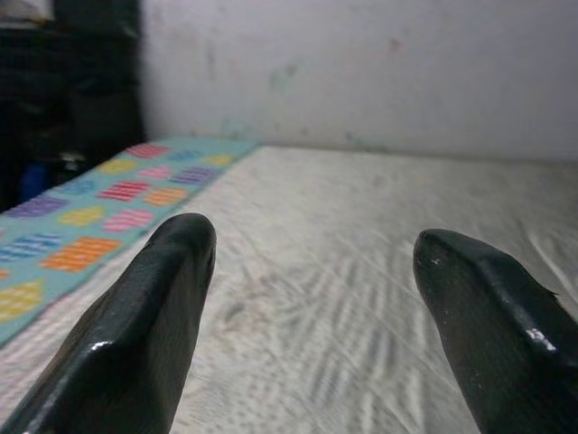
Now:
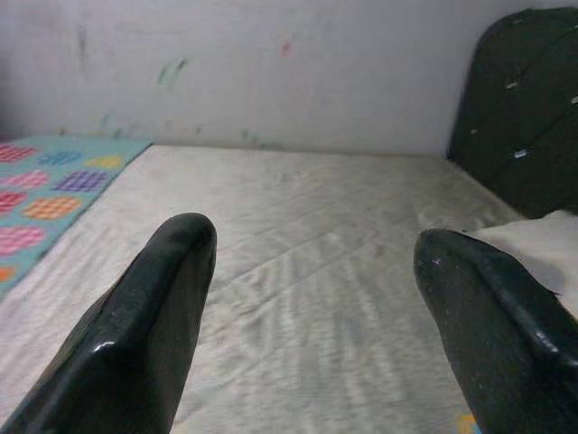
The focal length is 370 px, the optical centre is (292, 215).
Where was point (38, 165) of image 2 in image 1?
[167, 161]
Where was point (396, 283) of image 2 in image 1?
hidden
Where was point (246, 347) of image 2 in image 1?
[273, 343]
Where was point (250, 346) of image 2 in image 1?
[278, 343]
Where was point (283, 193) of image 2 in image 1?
[370, 197]
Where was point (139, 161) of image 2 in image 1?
[246, 160]
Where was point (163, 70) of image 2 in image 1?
[275, 75]
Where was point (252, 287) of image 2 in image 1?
[301, 286]
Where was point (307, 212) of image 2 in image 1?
[389, 218]
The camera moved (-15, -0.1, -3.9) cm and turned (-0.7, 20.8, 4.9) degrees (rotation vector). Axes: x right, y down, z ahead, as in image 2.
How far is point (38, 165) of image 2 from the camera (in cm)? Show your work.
In image 1: (167, 161)
Lens distortion: small
Without the rotation = (167, 161) rotated by (0.7, -20.8, -4.9) degrees = (-19, 163)
Parallax in x = -19 - 38 = -57 px
Pixels from centre = -19 - 292 = -311 px
Depth = (focal length × move right - pixels from centre × move ahead) / parallax = (370 × (-15) - (-311) × (-3.9)) / (-57) = (-5550 - 1212.9) / (-57) = -6762.9 / (-57) = 118.6 cm
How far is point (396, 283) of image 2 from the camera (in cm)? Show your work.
In image 1: hidden, so can't triangulate
Estimated depth ≈ 77.4 cm
